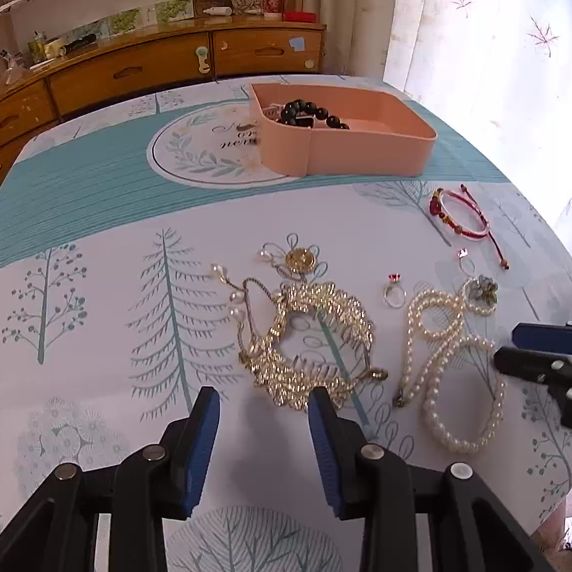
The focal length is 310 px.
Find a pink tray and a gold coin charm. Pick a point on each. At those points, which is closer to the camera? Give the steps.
Pink tray: at (386, 140), depth ≈ 21.7 cm
Gold coin charm: at (301, 260), depth ≈ 19.3 cm
Compare the depths: 19.3 < 21.7
Closer: gold coin charm
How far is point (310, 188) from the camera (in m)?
0.238
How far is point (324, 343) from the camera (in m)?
0.169
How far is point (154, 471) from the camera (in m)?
0.069
